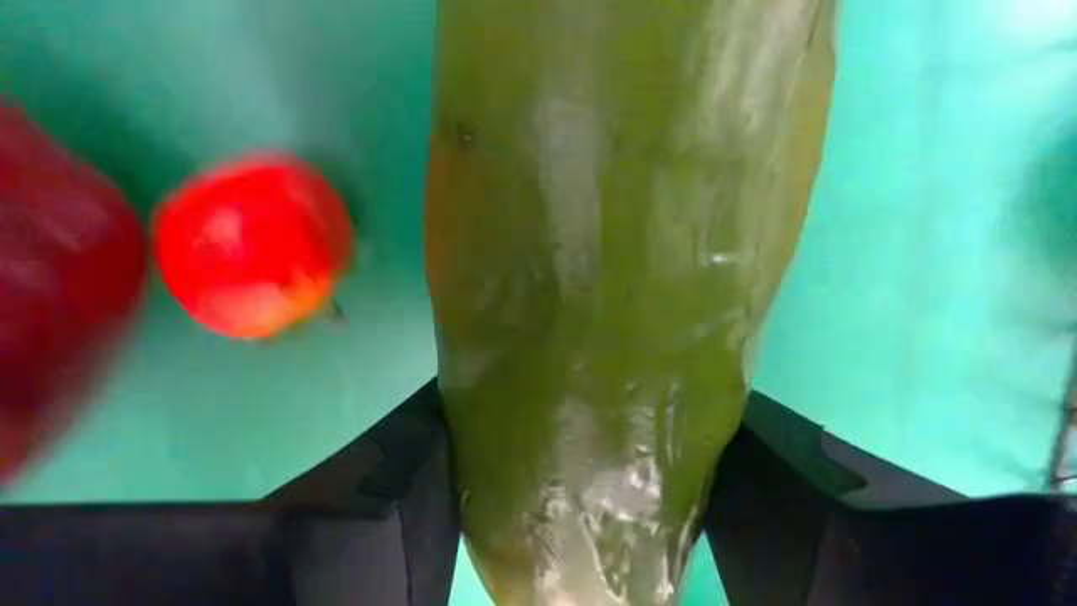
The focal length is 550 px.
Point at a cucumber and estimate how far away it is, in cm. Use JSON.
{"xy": [626, 142], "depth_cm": 5.8}
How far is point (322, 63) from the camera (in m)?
0.108
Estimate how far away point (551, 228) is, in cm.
6.2
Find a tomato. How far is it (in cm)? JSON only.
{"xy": [73, 236], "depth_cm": 7.6}
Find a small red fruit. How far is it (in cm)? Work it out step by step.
Position in the image: (253, 226)
Edges: (170, 288), (344, 202)
Size in pixels = √((344 − 170)² + (288 − 202)²) = 194 px
True size ≈ 3.2 cm
Depth = focal length × true size / size in pixels = 550 × 3.2 / 194 = 9.1 cm
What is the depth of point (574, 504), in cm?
7.3
